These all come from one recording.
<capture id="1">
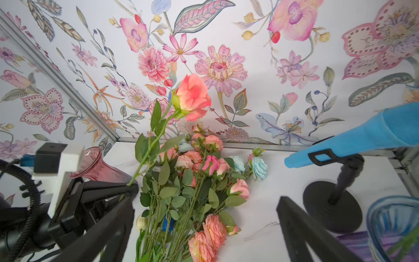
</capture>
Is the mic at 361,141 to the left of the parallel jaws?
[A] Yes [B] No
[B] No

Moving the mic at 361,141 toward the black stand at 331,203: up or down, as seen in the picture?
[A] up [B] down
[B] down

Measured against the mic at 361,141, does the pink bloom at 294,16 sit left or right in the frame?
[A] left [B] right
[A] left

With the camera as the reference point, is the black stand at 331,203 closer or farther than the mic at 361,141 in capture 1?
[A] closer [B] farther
[B] farther

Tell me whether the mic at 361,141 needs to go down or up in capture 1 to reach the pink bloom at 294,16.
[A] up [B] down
[A] up

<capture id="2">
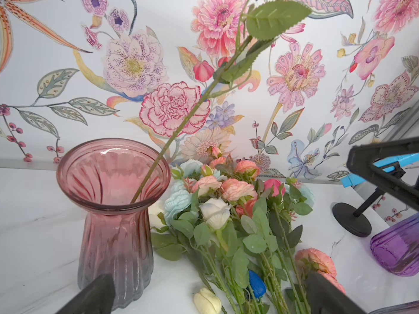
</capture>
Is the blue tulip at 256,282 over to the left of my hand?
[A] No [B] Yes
[A] No

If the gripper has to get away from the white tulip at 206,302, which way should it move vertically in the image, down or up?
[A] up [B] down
[A] up

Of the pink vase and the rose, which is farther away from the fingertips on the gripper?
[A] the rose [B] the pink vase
[A] the rose

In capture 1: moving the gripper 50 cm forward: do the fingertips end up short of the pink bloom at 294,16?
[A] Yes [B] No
[B] No

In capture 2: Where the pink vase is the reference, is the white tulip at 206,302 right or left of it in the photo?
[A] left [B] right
[B] right

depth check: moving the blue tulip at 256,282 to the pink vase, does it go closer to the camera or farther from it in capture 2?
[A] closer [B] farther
[A] closer

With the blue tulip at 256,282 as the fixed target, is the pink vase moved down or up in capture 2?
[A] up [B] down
[B] down

